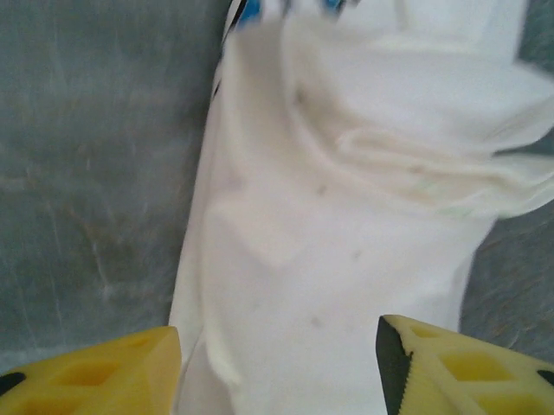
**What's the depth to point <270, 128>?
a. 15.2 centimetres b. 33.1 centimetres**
a

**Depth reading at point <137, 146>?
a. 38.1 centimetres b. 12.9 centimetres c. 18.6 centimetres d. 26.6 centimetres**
b

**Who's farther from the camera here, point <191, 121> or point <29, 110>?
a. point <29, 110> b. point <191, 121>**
b

